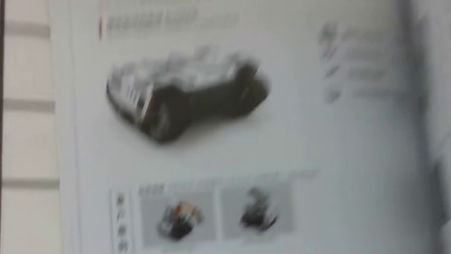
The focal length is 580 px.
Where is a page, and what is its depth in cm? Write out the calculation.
Location: (248, 225)
Edge pixels: (62, 199), (424, 179)
Span in pixels = sqrt((424 - 62)**2 + (199 - 179)**2) = 363 px
Physical span ~ 21.5 cm
Depth = focal length * physical span / span in pixels = 580 * 21.5 / 363 = 34.4 cm
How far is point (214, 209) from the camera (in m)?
0.32
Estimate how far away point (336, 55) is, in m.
0.36
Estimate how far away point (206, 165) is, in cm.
32.3
